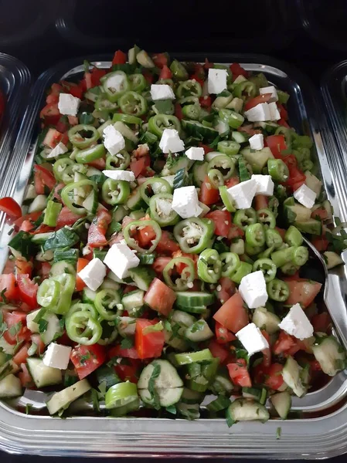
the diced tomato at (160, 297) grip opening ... 2.1 cm
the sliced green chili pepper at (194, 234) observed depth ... 42.5 cm
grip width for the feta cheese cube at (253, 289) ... 1.5 cm
